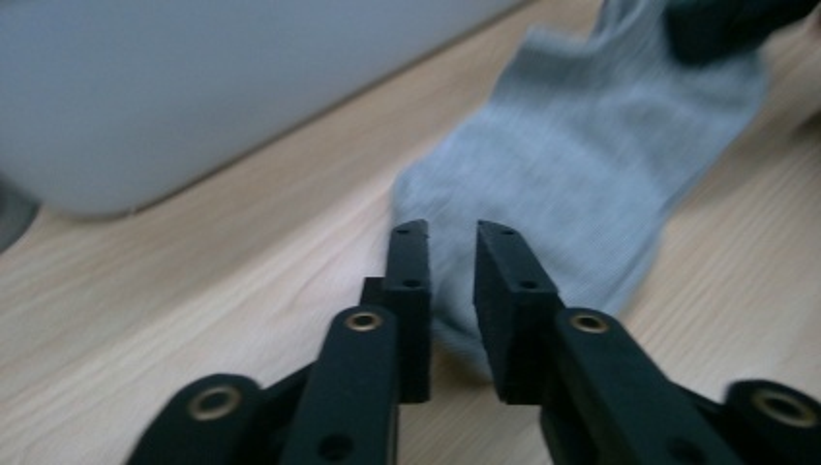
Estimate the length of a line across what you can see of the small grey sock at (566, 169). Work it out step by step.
Real size: about 9.0 cm
Edges: (490, 99), (654, 250)
Apparent size = sqrt((654 - 490)^2 + (250 - 99)^2) = 223 px
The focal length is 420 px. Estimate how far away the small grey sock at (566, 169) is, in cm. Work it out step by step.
Distance from the camera = focal length * real size / apparent size = 420 * 9.0 / 223 = 17.0 cm
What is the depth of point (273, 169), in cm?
16.4
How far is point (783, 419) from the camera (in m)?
0.053
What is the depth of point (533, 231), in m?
0.133
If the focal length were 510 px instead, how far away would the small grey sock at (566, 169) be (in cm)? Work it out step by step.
Distance from the camera = focal length * real size / apparent size = 510 * 9.0 / 223 = 20.6 cm
